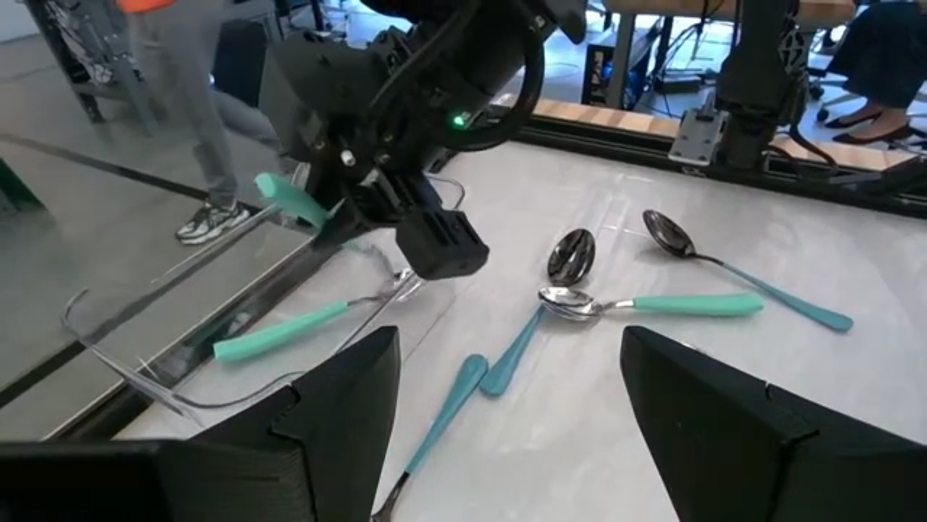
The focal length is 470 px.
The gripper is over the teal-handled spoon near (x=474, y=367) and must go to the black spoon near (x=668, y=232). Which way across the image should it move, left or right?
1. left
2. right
2
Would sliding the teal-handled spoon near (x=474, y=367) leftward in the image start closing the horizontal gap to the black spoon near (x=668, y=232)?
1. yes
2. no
2
